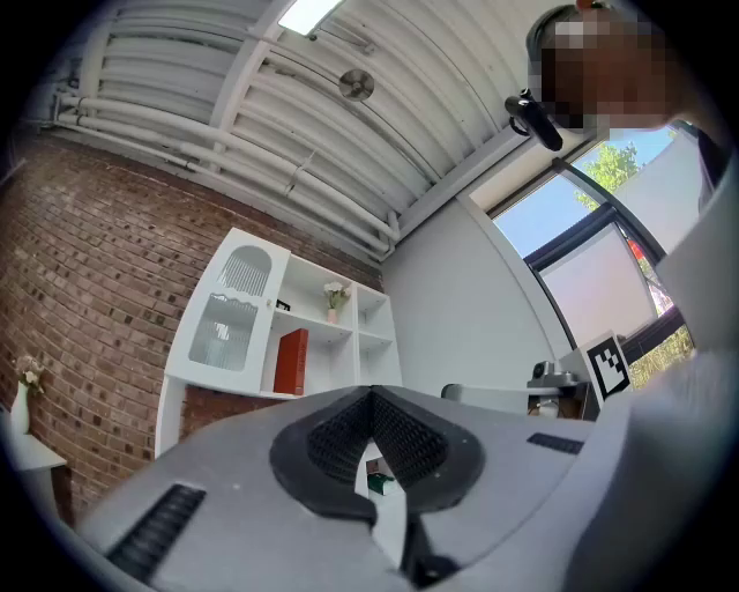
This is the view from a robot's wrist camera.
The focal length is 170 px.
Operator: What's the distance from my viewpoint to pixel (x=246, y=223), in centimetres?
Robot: 111.7 cm
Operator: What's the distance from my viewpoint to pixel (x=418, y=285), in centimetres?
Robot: 154.7 cm
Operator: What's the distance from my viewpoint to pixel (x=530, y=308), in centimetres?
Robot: 80.7 cm
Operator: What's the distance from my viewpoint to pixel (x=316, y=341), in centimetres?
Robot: 95.7 cm
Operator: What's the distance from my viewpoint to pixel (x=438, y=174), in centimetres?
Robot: 150.5 cm
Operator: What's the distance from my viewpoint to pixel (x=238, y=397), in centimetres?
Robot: 61.5 cm
